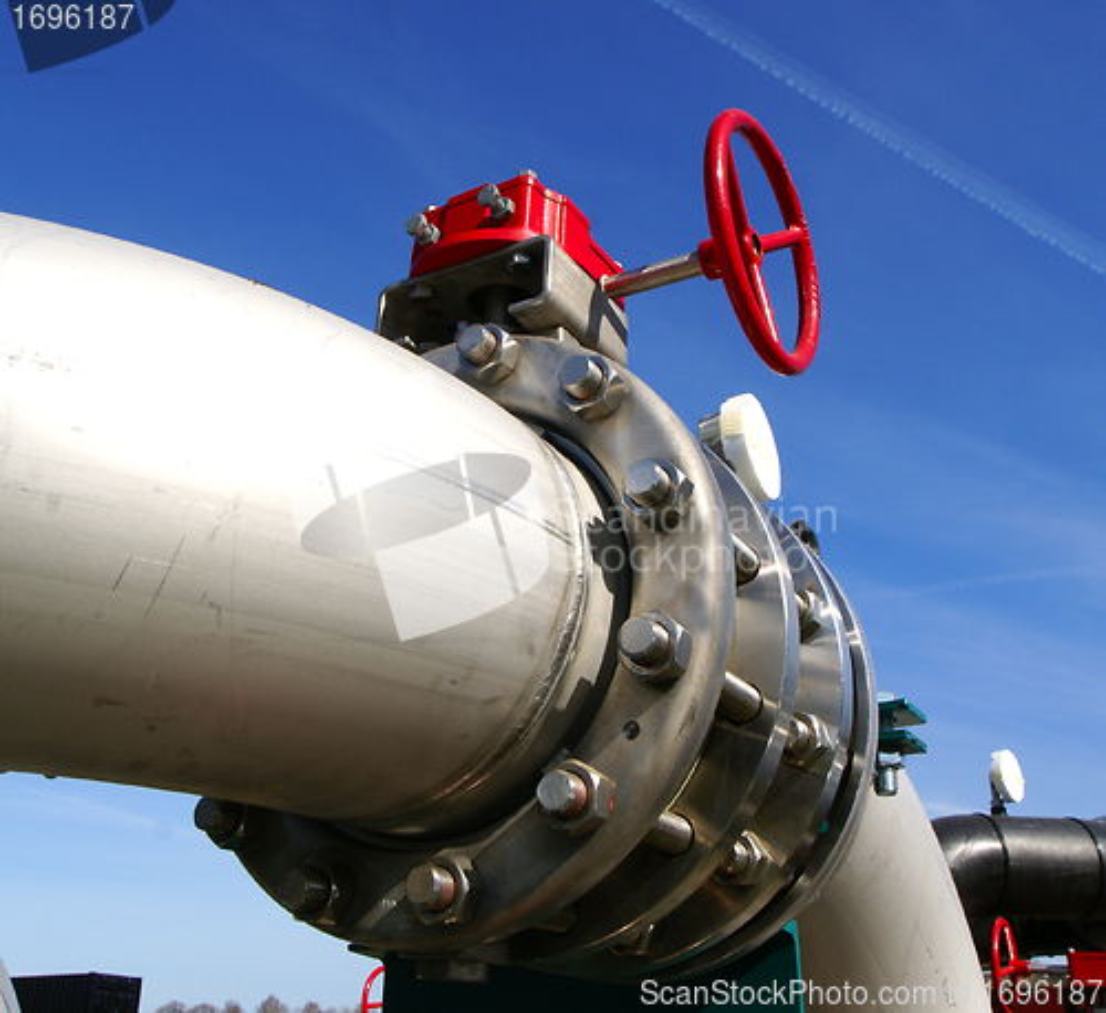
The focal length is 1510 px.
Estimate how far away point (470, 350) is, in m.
0.947
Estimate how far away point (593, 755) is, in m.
0.836
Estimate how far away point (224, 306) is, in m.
0.756
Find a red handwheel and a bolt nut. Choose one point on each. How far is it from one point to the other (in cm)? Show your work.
Red handwheel: pixel (753, 248), depth ≈ 112.2 cm
Bolt nut: pixel (655, 646), depth ≈ 82.3 cm
Difference across the image ≈ 28.4 cm
Depth difference = 112.2 − 82.3 = 29.9 cm
Straight-line distance = √(difference across the image² + depth difference²) = √(28.4² + 29.9²) = 41.2 cm
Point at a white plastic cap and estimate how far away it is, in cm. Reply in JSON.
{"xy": [746, 445], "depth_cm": 116.9}
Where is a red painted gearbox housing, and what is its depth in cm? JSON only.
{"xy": [509, 228], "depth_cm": 104.7}
